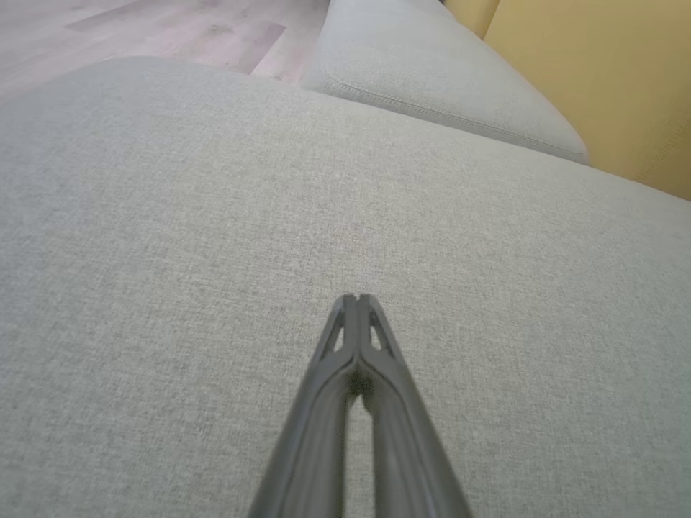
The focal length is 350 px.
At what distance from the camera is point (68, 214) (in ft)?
0.630

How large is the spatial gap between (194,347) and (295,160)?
0.164m

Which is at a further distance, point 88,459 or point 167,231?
point 167,231

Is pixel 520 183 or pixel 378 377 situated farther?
pixel 520 183

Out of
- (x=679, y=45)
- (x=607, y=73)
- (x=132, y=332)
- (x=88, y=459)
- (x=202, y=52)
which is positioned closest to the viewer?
(x=88, y=459)

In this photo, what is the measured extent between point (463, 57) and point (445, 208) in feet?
2.149

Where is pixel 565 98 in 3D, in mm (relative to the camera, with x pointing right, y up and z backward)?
(531, 388, -833)

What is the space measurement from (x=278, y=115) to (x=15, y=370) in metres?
0.267

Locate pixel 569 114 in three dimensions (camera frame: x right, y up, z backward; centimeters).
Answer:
(52.3, 34.0, -80.5)

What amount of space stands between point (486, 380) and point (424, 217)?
0.397ft

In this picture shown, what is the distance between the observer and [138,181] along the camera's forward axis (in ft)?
0.720

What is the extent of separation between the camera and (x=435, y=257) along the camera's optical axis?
0.225 metres

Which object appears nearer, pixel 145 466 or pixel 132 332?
pixel 145 466

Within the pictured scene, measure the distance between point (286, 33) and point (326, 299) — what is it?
7.420 feet

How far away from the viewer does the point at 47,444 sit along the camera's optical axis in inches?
4.88

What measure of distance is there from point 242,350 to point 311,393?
0.330 ft

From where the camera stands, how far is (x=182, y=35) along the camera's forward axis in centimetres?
157.8

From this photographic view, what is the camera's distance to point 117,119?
0.269 m

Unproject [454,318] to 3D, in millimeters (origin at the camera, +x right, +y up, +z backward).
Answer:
(62, -34, -195)

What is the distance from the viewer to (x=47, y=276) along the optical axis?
0.164m

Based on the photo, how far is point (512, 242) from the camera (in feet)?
0.833

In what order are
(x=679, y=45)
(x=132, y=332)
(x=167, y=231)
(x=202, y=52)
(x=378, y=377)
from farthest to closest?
(x=202, y=52)
(x=679, y=45)
(x=167, y=231)
(x=132, y=332)
(x=378, y=377)

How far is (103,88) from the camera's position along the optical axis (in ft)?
1.019
